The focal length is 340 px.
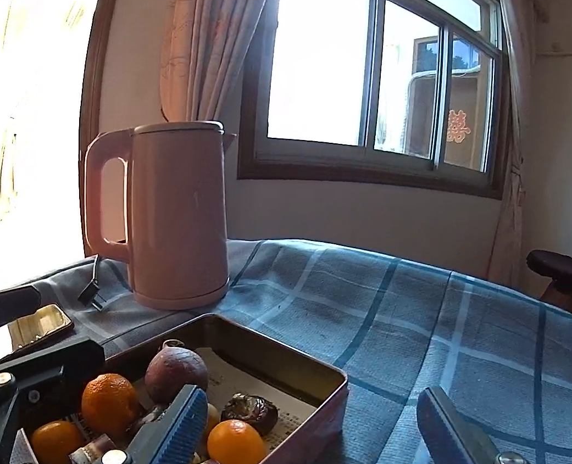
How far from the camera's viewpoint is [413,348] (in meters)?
0.315

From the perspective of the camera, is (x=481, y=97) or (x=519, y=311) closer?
(x=519, y=311)

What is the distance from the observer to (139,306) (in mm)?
398

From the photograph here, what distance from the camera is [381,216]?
1547 millimetres

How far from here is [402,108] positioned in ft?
5.266

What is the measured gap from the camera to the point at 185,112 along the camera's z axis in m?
0.970

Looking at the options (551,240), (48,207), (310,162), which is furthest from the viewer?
(551,240)

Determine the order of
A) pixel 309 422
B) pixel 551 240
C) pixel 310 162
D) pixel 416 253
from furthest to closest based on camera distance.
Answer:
pixel 551 240
pixel 416 253
pixel 310 162
pixel 309 422

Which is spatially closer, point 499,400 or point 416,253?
point 499,400

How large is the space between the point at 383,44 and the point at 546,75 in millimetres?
1536

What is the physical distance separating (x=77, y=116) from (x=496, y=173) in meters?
2.352

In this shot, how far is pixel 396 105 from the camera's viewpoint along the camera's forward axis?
1.582 meters

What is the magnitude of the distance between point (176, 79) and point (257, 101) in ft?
1.046

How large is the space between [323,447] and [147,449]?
6.46 inches

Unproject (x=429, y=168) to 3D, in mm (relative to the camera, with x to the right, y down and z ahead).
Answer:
(786, -380, 1747)

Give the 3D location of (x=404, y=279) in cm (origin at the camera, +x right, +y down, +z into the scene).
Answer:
(15.0, 5.7, 40.5)

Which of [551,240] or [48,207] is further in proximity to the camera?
[551,240]

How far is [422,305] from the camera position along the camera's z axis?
1.210 feet

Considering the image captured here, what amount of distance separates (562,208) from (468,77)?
1125mm

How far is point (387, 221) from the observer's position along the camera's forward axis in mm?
1576

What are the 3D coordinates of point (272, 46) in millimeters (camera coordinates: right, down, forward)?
(-61, -697, 1124)

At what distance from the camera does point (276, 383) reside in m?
0.261

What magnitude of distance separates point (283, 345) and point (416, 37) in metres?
1.870
